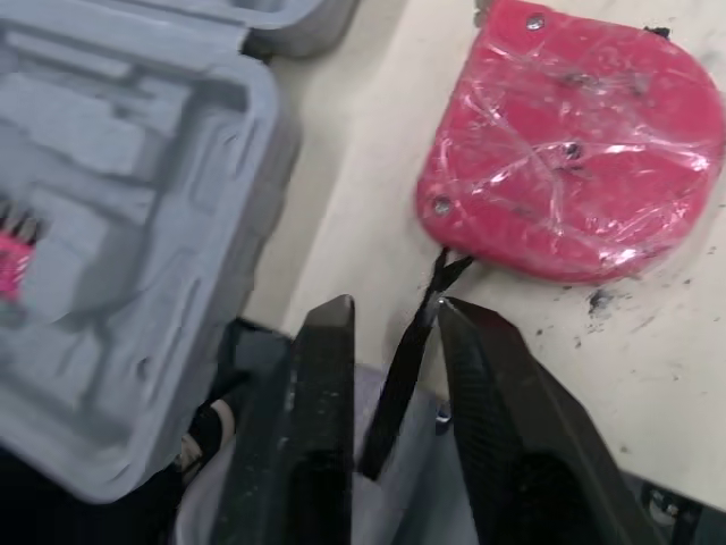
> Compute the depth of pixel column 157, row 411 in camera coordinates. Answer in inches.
About 4.3 in.
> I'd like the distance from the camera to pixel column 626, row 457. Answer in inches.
That's 3.8 in.
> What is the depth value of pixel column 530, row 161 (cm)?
It's roughly 10.3 cm from the lens.
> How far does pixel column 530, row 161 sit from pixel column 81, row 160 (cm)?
I get 12.6 cm.
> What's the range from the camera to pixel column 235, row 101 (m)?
0.118 m from the camera.
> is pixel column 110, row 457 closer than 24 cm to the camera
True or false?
true
